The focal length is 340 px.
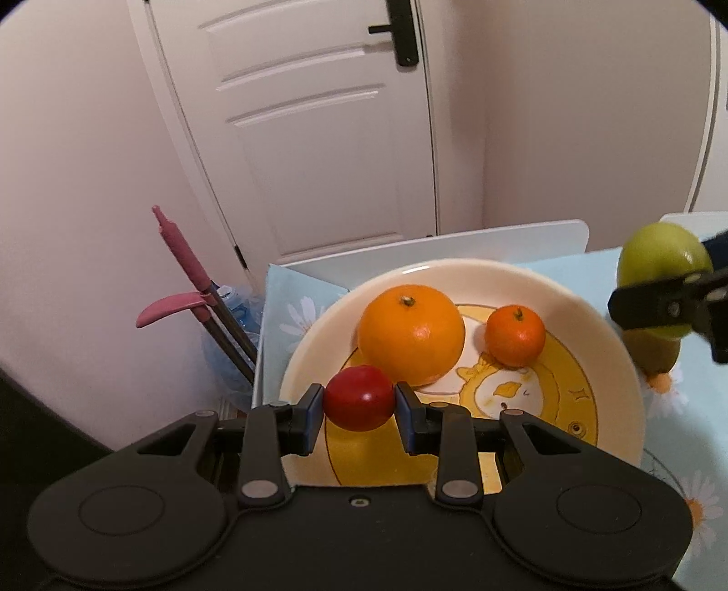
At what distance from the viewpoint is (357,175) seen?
1070mm

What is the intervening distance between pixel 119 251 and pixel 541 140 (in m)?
1.038

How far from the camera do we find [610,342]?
0.161 m

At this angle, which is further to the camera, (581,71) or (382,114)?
(382,114)

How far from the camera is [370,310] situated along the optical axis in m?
0.186

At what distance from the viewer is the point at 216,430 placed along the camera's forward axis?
0.290 feet

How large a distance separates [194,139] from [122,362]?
2.391 feet

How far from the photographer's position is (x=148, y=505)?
4.8 centimetres

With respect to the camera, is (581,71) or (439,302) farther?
(581,71)

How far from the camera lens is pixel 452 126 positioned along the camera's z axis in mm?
957

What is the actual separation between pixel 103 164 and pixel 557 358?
0.886 meters

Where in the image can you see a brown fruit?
(655, 355)

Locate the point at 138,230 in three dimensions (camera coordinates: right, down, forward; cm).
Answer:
(-55.8, -21.1, 70.1)

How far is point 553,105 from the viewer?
0.564 meters

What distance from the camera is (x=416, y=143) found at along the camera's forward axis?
1000 mm

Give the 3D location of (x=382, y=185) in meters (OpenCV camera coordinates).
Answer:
(0.074, -0.442, 1.105)

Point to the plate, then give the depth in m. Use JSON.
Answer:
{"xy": [610, 364], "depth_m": 0.158}

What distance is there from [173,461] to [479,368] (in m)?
0.178

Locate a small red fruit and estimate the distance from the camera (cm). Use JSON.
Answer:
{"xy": [360, 398], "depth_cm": 13.9}

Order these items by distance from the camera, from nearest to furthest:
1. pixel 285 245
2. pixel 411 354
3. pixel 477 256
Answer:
pixel 411 354 → pixel 477 256 → pixel 285 245
